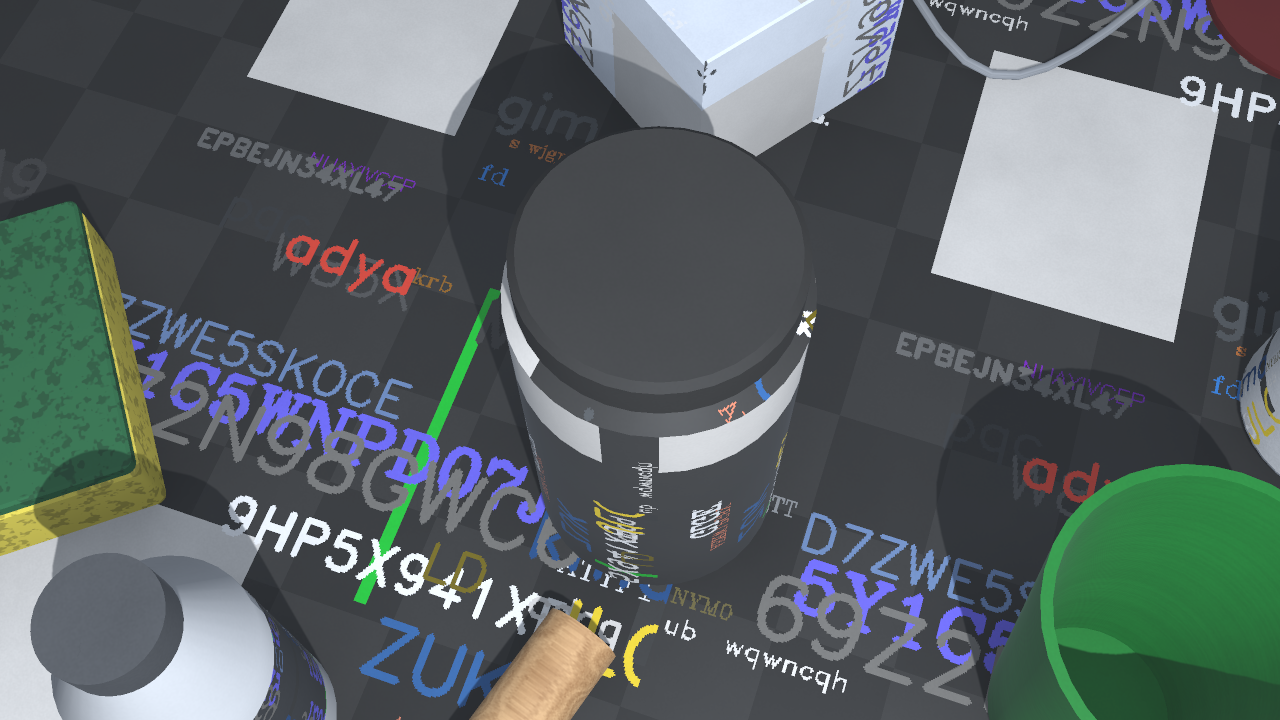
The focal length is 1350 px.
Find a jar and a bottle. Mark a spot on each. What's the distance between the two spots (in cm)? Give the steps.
Jar: pixel (658, 345), depth ≈ 30.2 cm
Bottle: pixel (170, 646), depth ≈ 30.8 cm
Offset in the image plane ≈ 13.1 cm
Depth offset = 30.8 - 30.2 = 0.6 cm
Distance = √(offset in the image plane² + depth offset²) = √(13.1² + 0.6²) = 13.1 cm
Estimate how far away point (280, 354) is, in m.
0.472
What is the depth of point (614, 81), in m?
0.506
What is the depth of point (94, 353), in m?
0.433
